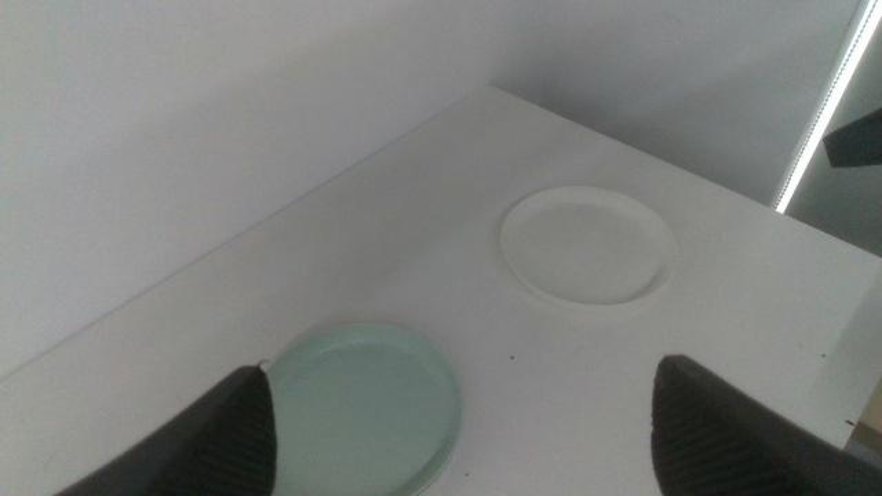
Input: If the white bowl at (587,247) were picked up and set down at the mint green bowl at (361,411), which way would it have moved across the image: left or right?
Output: left
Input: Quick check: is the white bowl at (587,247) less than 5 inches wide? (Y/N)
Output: N
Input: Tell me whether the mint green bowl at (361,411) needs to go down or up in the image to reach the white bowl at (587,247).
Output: up
